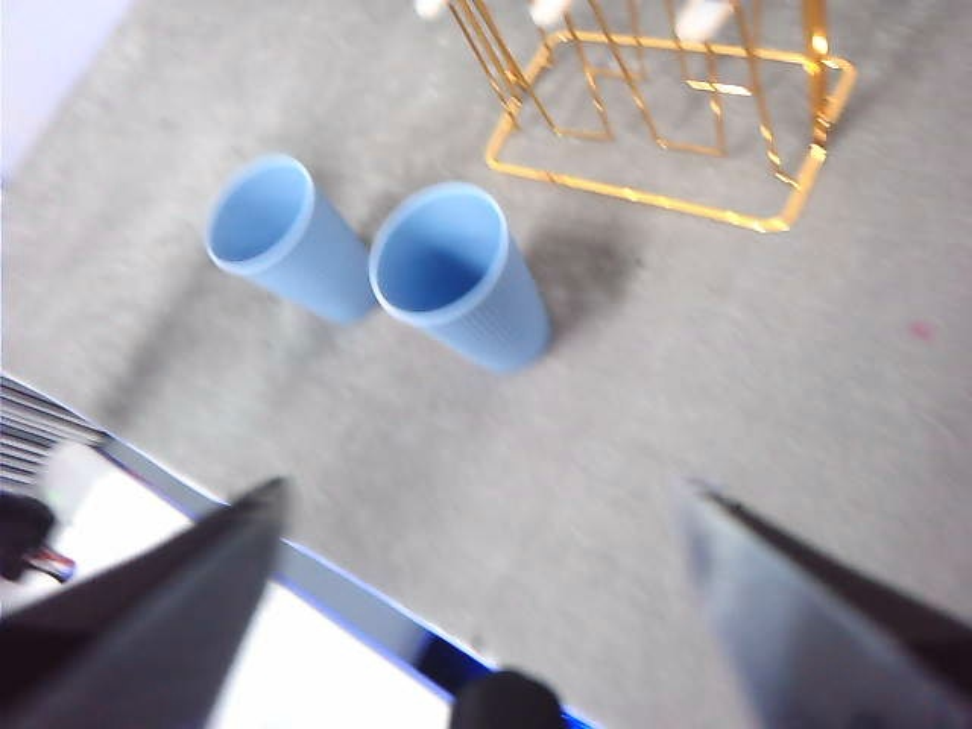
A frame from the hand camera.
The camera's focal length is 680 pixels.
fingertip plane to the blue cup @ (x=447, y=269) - 31.3 centimetres
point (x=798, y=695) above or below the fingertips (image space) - below
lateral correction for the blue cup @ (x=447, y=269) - 3.2 centimetres to the left
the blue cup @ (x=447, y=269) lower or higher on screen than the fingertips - higher
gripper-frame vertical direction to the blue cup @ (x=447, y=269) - down
